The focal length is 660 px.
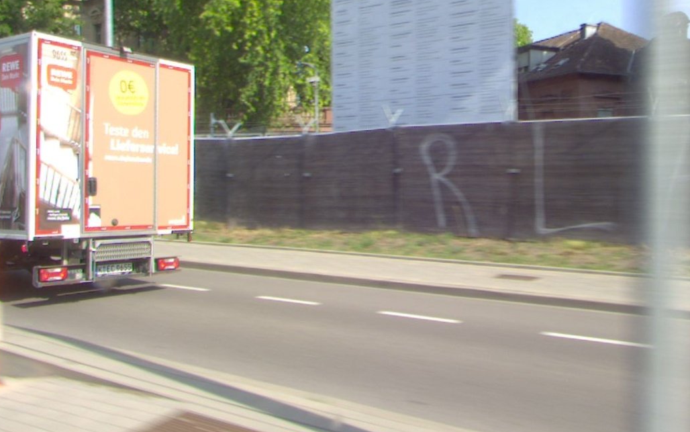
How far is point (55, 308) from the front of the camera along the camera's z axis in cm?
804

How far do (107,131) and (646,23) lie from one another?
6900 mm

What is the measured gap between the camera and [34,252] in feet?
29.5

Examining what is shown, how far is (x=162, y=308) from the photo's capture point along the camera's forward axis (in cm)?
789

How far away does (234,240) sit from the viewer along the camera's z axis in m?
14.2

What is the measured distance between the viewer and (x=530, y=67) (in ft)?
132

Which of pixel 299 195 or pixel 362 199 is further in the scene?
pixel 299 195

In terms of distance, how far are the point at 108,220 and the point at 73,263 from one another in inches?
76.2

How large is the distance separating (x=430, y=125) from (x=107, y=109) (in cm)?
633

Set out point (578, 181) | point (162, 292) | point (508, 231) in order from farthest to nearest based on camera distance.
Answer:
point (508, 231) > point (578, 181) > point (162, 292)

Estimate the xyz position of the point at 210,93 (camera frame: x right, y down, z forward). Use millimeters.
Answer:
(-1784, -1587, 9152)

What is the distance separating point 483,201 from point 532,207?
0.96 meters

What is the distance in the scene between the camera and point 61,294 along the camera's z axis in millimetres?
8911

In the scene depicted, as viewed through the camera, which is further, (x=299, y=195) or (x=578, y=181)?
(x=299, y=195)

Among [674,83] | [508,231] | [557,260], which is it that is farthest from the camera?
[508,231]

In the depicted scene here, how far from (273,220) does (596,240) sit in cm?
749

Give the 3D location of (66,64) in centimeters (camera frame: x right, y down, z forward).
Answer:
(-308, -165, 782)

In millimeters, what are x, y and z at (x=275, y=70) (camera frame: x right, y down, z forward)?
(-3207, -6633, 31604)

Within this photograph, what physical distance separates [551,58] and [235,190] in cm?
3060

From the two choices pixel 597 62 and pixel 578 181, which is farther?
pixel 597 62

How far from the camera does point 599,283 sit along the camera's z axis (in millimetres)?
8528

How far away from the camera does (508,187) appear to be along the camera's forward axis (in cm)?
1162

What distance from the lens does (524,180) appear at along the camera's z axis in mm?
11391
